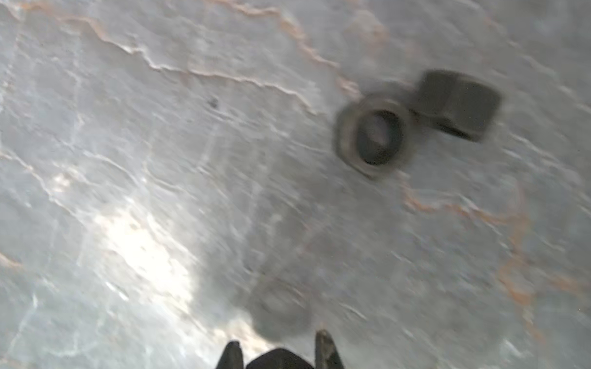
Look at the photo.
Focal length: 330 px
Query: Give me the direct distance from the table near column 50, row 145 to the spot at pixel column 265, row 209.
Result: 2.7 inches.
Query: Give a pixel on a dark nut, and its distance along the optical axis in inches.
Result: column 278, row 367, 3.4 inches
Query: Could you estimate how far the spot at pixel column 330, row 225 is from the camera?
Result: 4.2 inches.
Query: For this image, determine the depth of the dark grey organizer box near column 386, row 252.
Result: Dark grey organizer box not found.
